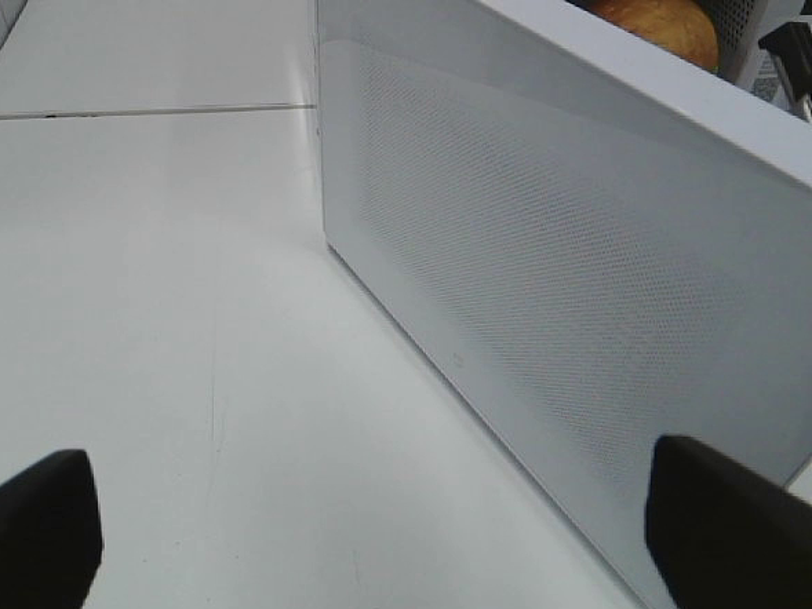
The gripper's remaining advance to be level with the bun at [661, 21] is 36.7 centimeters.
The vertical component of the bun at [661, 21]'s offset from the gripper axis, in the wrist image, is 8.4 centimeters up.
Laterally, the bun at [661, 21] lies away from the gripper tips by 19.1 centimeters to the right.
